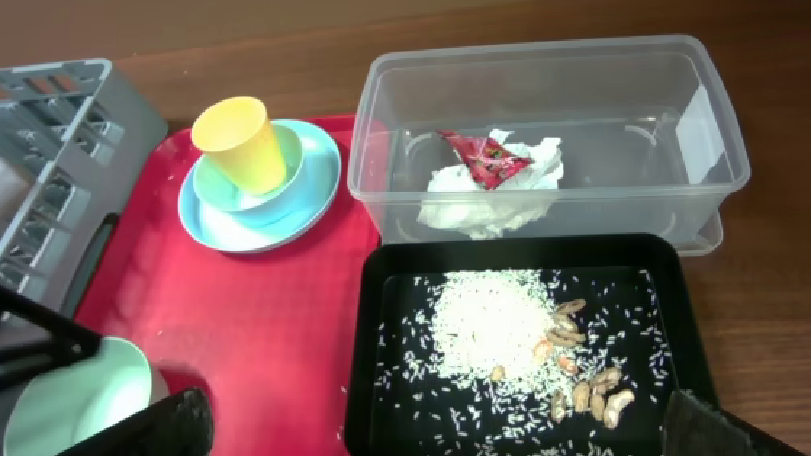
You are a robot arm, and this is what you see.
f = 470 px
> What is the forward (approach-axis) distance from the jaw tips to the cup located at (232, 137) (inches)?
15.2 in
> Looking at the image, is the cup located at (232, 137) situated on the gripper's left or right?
Left
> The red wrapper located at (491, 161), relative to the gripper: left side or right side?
Right
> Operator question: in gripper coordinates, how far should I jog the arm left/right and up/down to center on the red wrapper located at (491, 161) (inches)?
Right 2.0 in, then down 2.0 in
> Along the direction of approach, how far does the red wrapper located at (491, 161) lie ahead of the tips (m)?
0.371 m
